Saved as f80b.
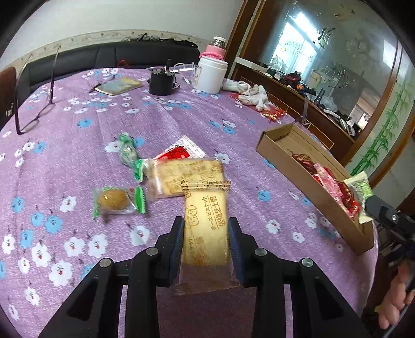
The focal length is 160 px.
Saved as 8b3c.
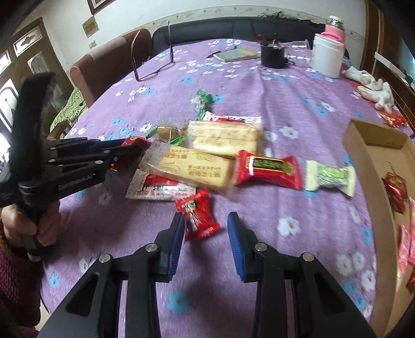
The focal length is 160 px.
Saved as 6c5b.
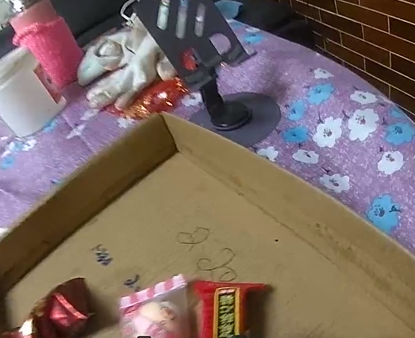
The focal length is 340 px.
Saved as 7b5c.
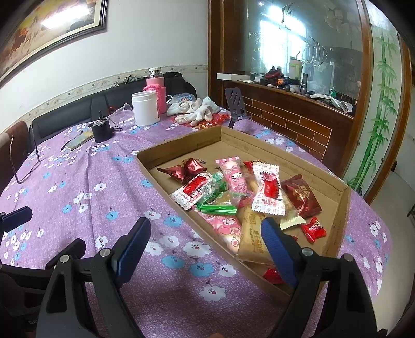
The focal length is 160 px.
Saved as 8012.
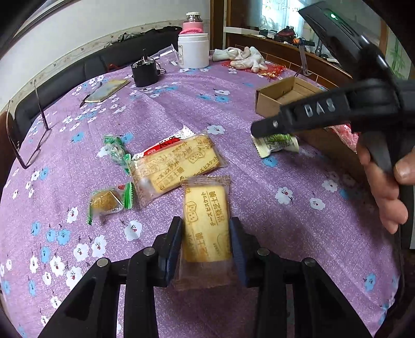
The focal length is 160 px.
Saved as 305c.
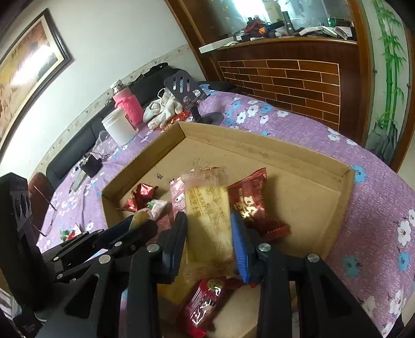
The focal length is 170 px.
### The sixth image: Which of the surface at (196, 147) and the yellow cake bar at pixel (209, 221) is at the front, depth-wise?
The yellow cake bar at pixel (209, 221).

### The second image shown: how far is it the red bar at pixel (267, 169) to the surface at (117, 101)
342 mm.

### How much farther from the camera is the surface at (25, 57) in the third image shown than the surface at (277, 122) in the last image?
158 mm.

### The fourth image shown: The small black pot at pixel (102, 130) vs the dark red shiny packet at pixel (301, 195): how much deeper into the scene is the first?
194 mm.

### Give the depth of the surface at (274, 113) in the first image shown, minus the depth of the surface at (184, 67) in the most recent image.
-1105 mm.

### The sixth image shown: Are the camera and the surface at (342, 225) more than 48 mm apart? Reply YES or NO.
YES.

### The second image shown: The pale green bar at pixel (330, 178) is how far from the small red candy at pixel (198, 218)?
129 mm.

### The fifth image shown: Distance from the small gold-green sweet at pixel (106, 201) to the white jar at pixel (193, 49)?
407 mm.

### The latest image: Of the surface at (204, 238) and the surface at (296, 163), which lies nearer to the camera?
The surface at (204, 238).

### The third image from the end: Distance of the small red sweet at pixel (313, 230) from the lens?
151 mm.

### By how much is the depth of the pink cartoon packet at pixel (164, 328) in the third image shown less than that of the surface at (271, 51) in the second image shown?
108 mm.

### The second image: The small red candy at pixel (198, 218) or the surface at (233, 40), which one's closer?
The small red candy at pixel (198, 218).

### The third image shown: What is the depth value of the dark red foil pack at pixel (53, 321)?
160 mm.

